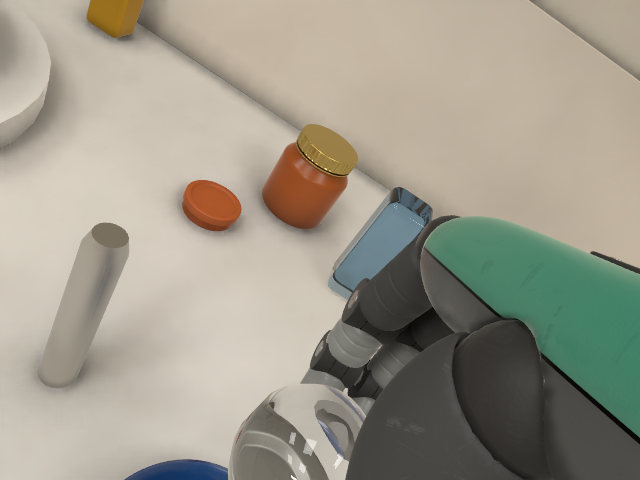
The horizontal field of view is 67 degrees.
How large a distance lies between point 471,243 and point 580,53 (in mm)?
631

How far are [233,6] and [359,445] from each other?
28.20 inches

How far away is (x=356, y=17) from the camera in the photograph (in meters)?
0.67

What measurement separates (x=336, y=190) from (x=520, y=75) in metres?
0.32

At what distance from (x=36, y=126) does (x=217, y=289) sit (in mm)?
240

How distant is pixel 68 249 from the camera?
1.274 feet

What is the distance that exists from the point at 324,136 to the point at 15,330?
35.5cm

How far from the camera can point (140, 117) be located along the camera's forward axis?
570 mm

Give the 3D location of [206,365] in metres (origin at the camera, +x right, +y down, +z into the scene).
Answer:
(-0.088, 0.098, 0.378)

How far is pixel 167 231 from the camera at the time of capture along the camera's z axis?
0.46 m

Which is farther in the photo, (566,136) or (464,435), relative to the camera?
(566,136)

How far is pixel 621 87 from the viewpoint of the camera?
63.7cm

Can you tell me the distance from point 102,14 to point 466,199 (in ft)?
1.92

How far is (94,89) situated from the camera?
1.844ft

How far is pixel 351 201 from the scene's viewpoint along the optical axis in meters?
0.69

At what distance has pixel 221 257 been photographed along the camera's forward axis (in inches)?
18.62

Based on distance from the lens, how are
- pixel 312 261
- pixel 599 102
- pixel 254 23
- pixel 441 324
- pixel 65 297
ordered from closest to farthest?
pixel 441 324
pixel 65 297
pixel 312 261
pixel 599 102
pixel 254 23

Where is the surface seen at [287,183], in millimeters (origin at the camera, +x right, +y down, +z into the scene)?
(-36, -63, 541)

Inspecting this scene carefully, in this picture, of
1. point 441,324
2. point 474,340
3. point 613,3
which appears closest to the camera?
point 474,340

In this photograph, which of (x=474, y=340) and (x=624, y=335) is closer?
(x=624, y=335)

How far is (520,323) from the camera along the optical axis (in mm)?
97

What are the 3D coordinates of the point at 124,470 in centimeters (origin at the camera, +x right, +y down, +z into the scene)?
(-11.9, 14.1, 29.6)
